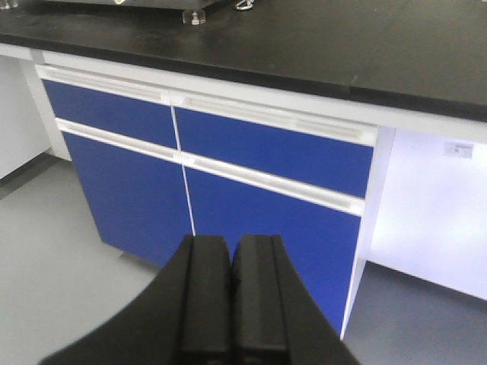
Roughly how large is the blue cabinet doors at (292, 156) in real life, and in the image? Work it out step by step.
Real size ≈ 38.4 cm
Endpoints: (181, 134), (368, 172)
Size in pixels = sqrt((368 - 181)^2 + (172 - 134)^2) = 191 px
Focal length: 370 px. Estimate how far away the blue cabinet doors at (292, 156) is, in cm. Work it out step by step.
Depth = focal length * real size / size in pixels = 370 * 38.4 / 191 = 74.4 cm
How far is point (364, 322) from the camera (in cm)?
113.4
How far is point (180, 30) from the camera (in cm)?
81.7
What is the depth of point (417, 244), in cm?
112.2
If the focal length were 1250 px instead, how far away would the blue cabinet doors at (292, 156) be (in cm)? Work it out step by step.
Depth = focal length * real size / size in pixels = 1250 * 38.4 / 191 = 251.3 cm
